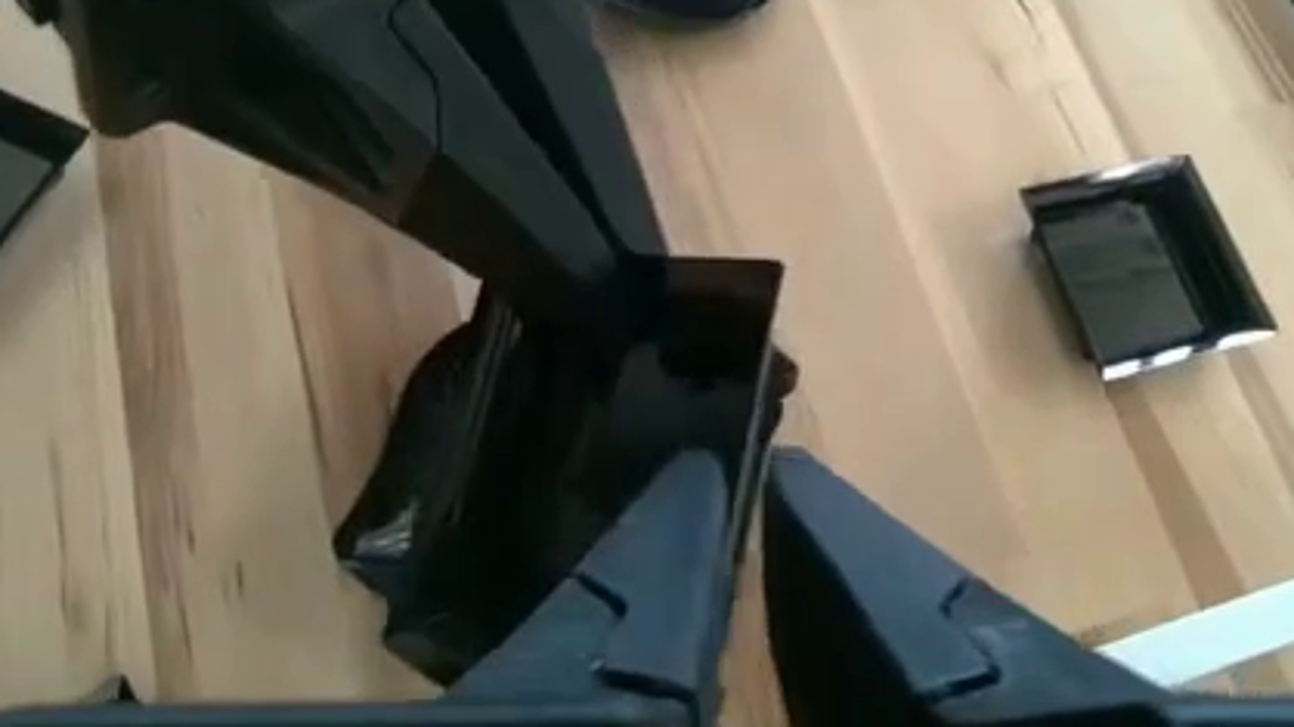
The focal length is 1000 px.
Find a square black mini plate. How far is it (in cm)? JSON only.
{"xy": [1162, 298], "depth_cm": 30.3}
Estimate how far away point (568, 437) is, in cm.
14.2
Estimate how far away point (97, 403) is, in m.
0.255
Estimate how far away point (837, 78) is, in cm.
32.7
